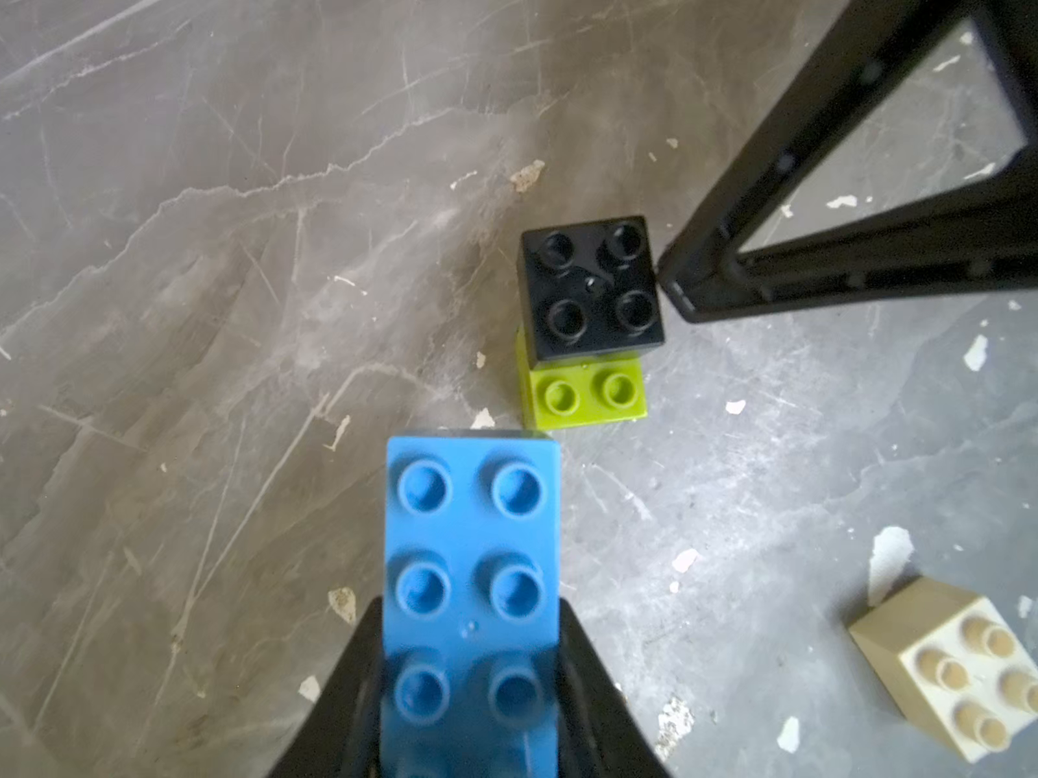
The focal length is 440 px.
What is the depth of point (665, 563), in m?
0.152
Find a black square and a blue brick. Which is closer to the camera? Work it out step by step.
Black square: at (584, 266), depth ≈ 11.6 cm
Blue brick: at (471, 528), depth ≈ 7.8 cm
Depths: 7.8 < 11.6
Closer to the camera: blue brick
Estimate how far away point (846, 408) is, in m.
0.154
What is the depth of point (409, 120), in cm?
17.9
